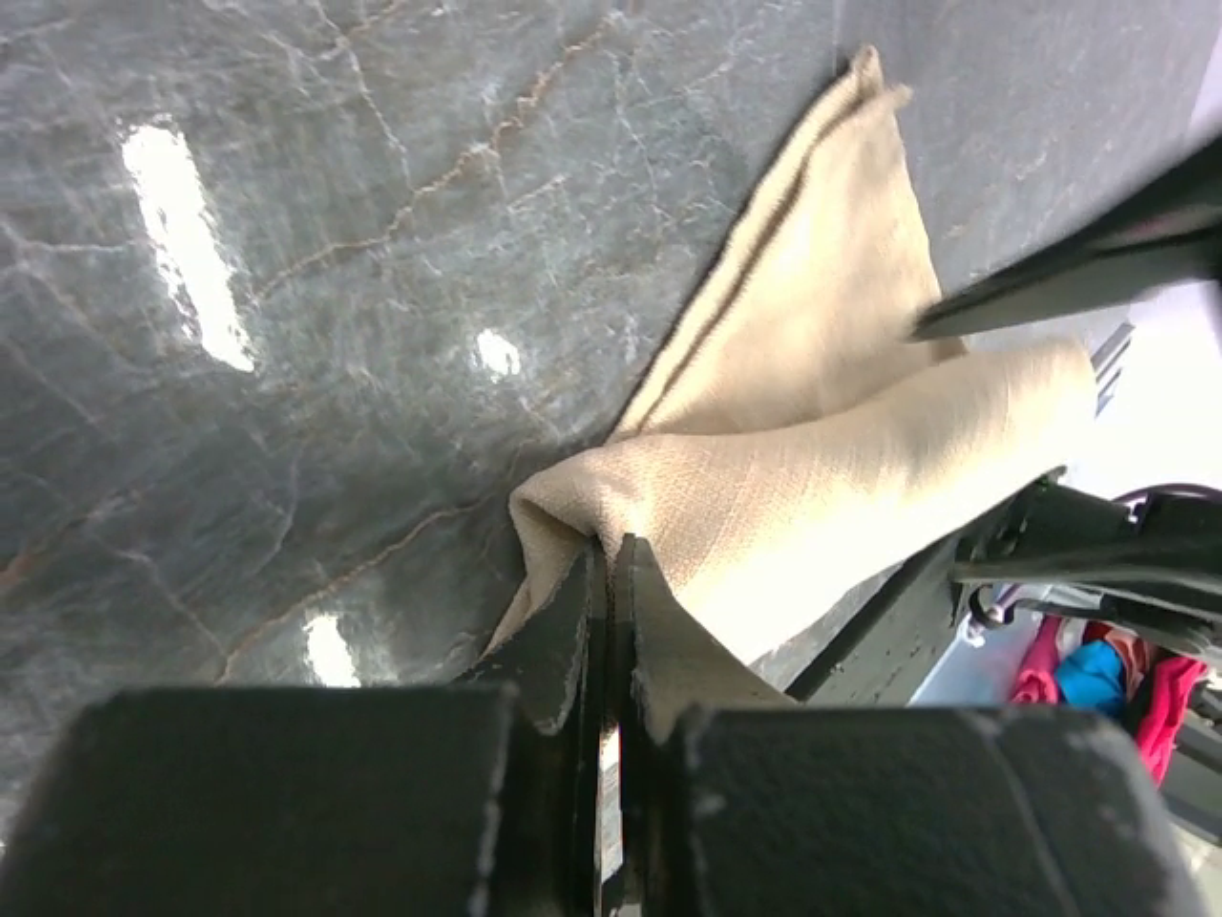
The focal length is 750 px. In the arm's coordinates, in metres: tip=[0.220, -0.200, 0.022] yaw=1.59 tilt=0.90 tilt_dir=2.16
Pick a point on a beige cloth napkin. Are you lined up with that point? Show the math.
Beige cloth napkin: at (795, 447)
Spot straight below the gripper: (551, 523)
Offset right in the image: about 0.061 m
Offset up in the image: about 0.004 m
Image right, in the arm's axes = (cos(yaw), sin(yaw)) = (cos(1.59), sin(1.59)) = (-0.019, 1.000)
Image up, in the arm's axes = (-sin(yaw), cos(yaw)) = (-1.000, -0.019)
Move = offset right * image right + offset up * image up = 0.061 * (-0.019, 1.000) + 0.004 * (-1.000, -0.019) = (-0.005, 0.061) m
Goal = tip + move = (0.220, -0.200) + (-0.005, 0.061) = (0.215, -0.139) m
Length of the move = sqrt((-0.005)^2 + 0.061^2) = 0.061 m
Lined up (within 0.02 m)? 0.061 >= 0.02, so no
